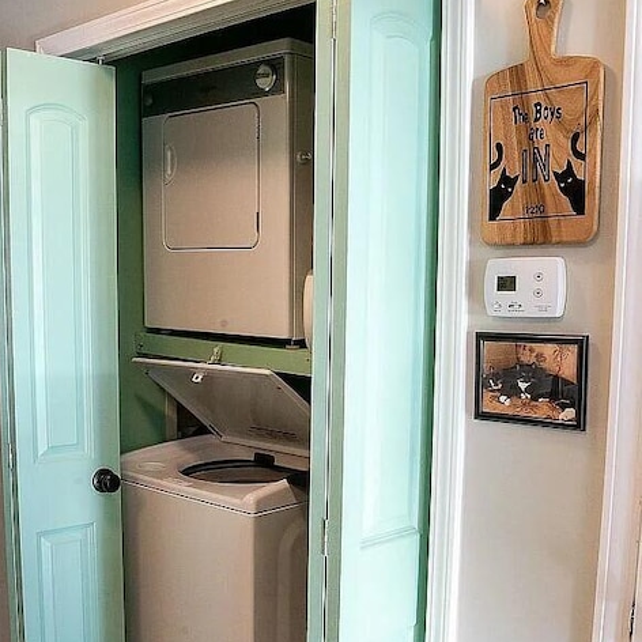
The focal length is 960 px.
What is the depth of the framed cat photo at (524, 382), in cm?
162.5
